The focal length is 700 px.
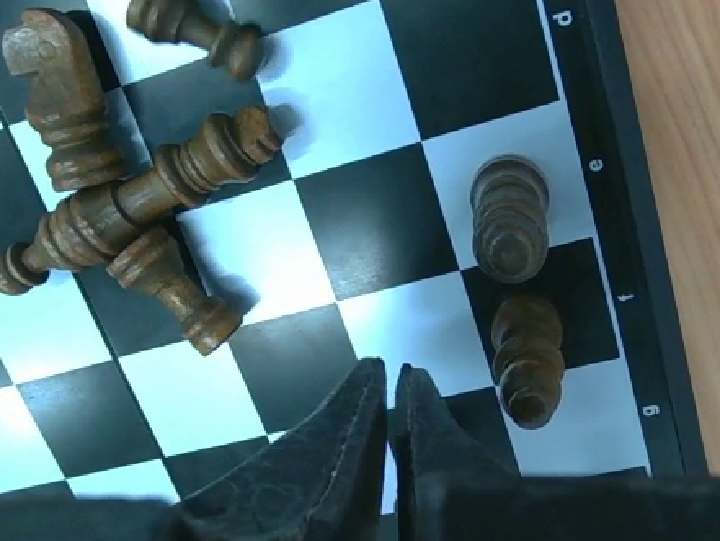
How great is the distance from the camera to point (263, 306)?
0.179m

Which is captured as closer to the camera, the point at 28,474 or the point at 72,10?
the point at 72,10

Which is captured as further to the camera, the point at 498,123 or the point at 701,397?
the point at 701,397

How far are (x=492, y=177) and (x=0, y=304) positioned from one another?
0.440ft

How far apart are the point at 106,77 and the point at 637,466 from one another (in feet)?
0.527

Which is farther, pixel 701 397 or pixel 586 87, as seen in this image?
pixel 701 397

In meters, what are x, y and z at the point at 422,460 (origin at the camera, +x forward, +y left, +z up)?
(0.088, -0.008, -0.024)

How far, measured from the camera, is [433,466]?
8.6cm

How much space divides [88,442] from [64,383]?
19 mm

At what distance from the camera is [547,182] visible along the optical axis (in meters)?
0.155

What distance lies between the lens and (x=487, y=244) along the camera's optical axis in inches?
4.59

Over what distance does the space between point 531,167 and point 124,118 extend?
0.095 metres

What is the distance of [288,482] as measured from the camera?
0.269 ft

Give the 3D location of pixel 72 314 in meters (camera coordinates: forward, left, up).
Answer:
(0.190, 0.075, -0.012)

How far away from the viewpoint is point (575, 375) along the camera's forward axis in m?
0.169

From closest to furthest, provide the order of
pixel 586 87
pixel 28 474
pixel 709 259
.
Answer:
pixel 586 87
pixel 709 259
pixel 28 474

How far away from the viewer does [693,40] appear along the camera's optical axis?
0.510ft

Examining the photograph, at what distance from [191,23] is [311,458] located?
103 mm

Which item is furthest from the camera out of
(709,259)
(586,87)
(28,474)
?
(28,474)

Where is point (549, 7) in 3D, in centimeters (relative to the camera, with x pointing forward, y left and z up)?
(14.4, -4.0, 5.5)

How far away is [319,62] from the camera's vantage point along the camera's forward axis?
0.157 m

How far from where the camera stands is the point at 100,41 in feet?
0.542

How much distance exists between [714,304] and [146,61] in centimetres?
15.1
